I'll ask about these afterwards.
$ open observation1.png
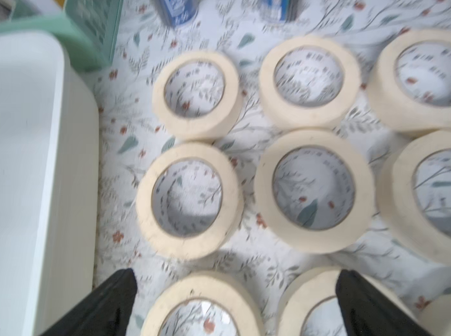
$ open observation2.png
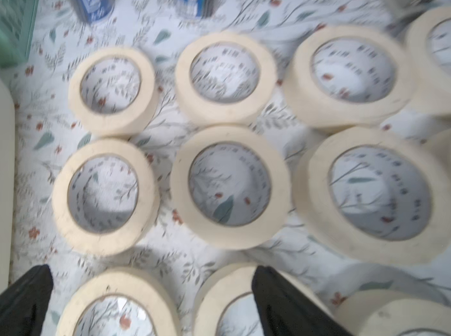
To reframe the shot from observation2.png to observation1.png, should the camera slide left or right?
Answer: left
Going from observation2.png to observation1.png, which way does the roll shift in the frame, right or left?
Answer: right
